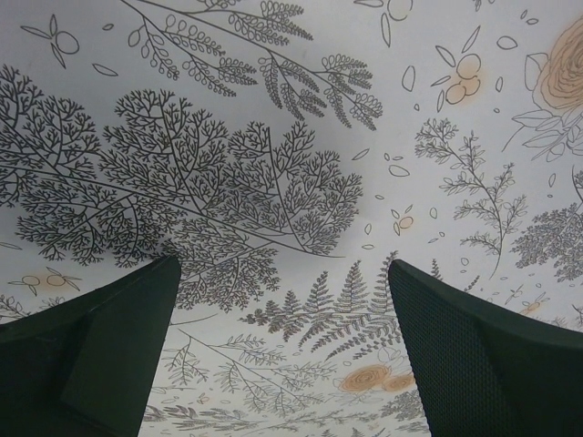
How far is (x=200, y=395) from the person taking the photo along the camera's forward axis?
23.7 cm

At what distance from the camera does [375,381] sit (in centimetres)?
28.3

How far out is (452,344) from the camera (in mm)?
92

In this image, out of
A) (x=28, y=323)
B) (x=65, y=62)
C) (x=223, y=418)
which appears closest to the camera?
(x=28, y=323)

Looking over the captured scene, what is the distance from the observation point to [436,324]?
100 mm

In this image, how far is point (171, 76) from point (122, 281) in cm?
6.5

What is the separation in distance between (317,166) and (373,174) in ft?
0.083

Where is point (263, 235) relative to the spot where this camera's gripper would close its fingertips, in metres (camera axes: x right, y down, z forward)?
(-0.008, -0.012, 0.007)

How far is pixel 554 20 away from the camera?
0.400 feet

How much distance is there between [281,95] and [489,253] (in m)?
0.157

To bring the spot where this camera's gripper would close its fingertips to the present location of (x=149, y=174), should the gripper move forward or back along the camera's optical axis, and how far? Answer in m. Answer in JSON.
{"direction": "back", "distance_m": 0.023}

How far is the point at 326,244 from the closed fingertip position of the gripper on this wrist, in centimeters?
3.0

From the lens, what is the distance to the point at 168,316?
0.455 feet

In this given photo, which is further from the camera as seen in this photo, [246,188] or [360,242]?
[360,242]

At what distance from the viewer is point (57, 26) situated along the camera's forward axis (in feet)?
0.307

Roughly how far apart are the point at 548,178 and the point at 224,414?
0.256 metres

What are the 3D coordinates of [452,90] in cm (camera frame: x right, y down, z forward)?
(6.2, -4.8, 13.1)

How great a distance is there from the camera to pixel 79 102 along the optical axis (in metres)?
0.107

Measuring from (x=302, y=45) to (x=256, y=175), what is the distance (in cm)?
4.8

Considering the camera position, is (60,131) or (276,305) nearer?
(60,131)

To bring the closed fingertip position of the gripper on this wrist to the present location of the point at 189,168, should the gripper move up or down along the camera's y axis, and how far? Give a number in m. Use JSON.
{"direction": "up", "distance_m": 0.037}

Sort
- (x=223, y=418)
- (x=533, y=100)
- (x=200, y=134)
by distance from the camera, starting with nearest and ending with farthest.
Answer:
(x=200, y=134) → (x=533, y=100) → (x=223, y=418)

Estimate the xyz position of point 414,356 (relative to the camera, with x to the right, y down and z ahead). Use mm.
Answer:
(44, 45, 118)

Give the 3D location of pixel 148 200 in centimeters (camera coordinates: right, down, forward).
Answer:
(-5.1, -0.8, 13.3)

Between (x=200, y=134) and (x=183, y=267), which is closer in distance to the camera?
(x=200, y=134)

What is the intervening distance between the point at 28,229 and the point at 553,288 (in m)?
0.308

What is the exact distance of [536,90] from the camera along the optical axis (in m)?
0.138
